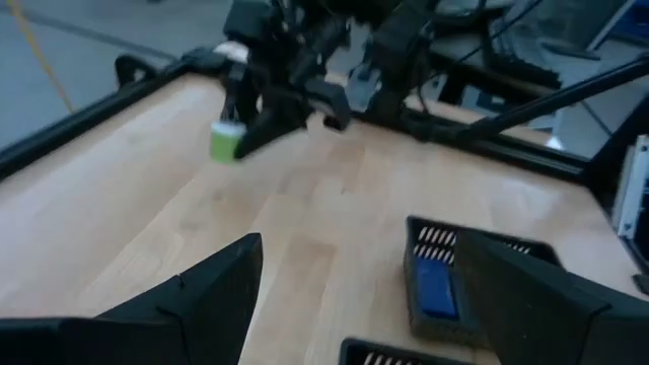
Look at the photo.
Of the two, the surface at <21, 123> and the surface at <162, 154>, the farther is the surface at <21, 123>.
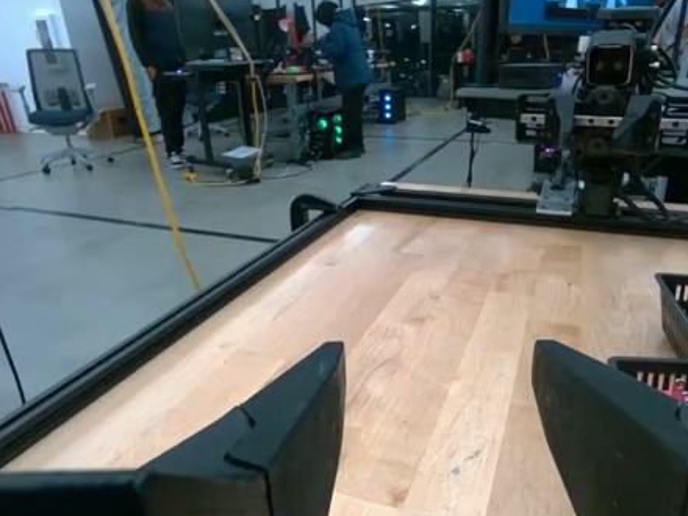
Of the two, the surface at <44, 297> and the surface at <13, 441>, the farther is the surface at <44, 297>.
